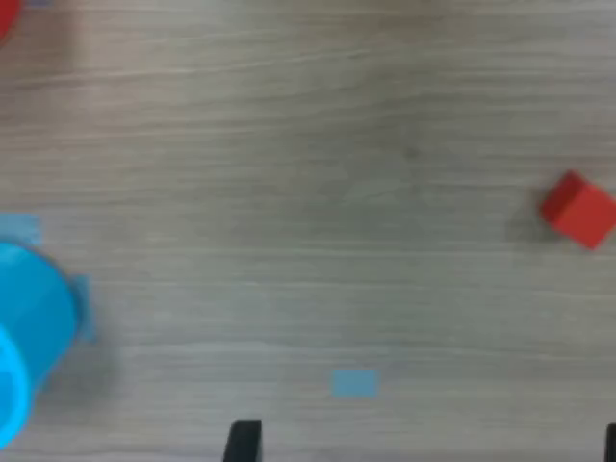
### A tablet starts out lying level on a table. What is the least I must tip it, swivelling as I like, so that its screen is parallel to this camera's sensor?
21 degrees

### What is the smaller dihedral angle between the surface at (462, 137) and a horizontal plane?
0 degrees

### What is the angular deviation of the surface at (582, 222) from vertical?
90 degrees

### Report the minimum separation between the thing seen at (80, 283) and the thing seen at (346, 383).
143 millimeters

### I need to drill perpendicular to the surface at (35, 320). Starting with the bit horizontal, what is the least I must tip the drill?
7 degrees

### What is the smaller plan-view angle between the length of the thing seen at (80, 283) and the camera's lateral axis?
89 degrees

